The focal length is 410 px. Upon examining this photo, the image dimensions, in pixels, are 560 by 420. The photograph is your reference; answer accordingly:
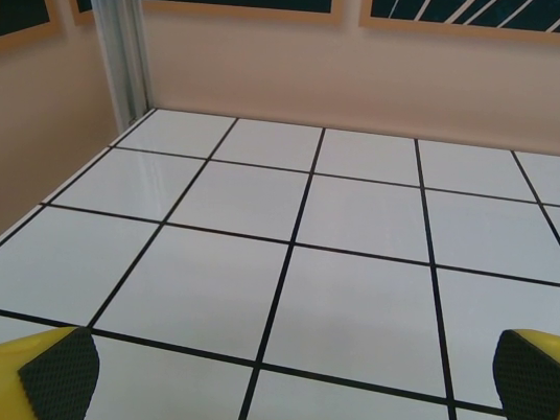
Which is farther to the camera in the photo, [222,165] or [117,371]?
[222,165]

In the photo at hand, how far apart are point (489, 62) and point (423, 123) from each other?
9.1cm

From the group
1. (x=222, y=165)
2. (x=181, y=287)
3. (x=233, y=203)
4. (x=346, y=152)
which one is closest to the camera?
(x=181, y=287)

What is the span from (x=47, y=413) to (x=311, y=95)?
441 mm

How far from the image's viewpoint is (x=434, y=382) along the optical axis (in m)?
0.22

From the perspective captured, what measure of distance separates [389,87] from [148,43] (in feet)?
0.93

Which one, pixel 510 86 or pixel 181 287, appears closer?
pixel 181 287

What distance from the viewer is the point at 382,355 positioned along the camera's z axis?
0.23 meters

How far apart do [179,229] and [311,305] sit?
120 millimetres

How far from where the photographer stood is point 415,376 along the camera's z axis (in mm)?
218

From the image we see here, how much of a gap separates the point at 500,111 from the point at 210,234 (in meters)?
0.35

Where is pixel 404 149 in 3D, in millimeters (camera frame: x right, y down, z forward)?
(129, -62, 422)

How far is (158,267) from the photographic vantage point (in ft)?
0.92

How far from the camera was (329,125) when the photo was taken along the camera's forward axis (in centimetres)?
49.2

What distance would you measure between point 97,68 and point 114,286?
0.29 meters

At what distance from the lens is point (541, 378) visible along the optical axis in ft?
0.25

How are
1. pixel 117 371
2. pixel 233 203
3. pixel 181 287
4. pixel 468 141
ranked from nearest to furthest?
pixel 117 371 → pixel 181 287 → pixel 233 203 → pixel 468 141

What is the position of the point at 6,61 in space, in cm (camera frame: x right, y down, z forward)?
(-22.3, -12.2, 33.6)

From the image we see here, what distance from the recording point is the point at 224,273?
10.89 inches

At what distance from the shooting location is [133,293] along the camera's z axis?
0.859 ft

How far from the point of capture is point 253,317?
0.25 m

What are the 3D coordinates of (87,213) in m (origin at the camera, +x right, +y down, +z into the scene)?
(-0.151, 0.003, 0.325)

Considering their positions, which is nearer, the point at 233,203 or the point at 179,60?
the point at 233,203
